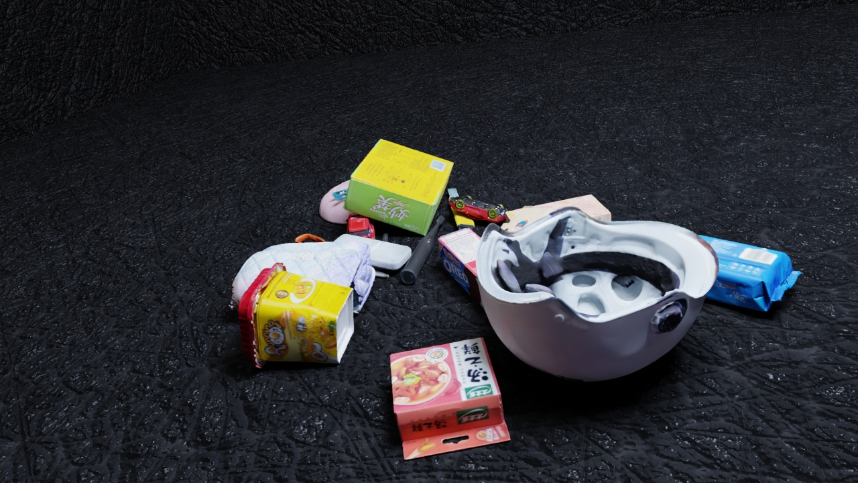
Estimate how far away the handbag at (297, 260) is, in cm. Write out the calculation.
Edges: (237, 273), (375, 277)
Actual size across the line of sight ≈ 20.7 cm
Apparent size = √((375 − 237)² + (277 − 273)²) = 138 px
Focal length ≈ 620 px
Depth = focal length × actual size ÷ apparent size = 620 × 20.7 ÷ 138 = 93.0 cm
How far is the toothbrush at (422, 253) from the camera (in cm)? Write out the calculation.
Edges: (441, 215), (404, 284)
Actual size across the line of sight ≈ 12.9 cm
Apparent size = √((441 − 404)² + (284 − 215)²) = 78 px
Depth = focal length × actual size ÷ apparent size = 620 × 12.9 ÷ 78 = 102.5 cm
